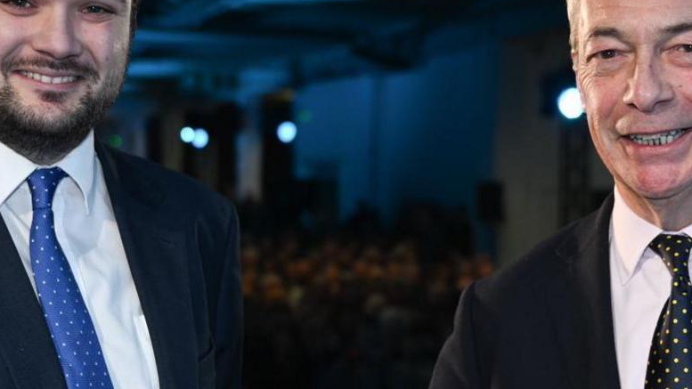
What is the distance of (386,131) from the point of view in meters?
17.0

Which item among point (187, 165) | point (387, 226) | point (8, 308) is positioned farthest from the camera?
point (187, 165)

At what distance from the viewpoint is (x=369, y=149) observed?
17.5 m

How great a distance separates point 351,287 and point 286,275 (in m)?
2.33

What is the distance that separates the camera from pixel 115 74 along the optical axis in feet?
5.80

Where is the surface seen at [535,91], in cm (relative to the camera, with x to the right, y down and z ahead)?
(205, -112, 1319)

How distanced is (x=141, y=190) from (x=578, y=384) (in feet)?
2.37

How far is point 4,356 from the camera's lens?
159 cm

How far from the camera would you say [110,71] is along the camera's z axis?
1758mm

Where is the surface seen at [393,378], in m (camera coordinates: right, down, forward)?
(0.26, 1.00, 6.63)

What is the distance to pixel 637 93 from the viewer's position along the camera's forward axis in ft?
5.45

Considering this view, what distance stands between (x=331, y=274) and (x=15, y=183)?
28.8 feet

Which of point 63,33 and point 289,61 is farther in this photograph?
point 289,61

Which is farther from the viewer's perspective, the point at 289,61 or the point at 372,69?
the point at 289,61

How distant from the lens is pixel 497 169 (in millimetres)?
13542

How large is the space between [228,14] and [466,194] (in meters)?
3.53

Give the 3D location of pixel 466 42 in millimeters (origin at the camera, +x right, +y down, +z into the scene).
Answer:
(1405, -1781, 14284)

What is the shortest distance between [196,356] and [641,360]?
2.12 feet

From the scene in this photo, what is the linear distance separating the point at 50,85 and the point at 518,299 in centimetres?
76

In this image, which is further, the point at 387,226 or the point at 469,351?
the point at 387,226

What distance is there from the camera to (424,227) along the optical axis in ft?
47.4

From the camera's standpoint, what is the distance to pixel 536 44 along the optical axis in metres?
13.0

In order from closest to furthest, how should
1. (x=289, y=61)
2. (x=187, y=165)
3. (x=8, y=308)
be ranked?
(x=8, y=308) < (x=289, y=61) < (x=187, y=165)
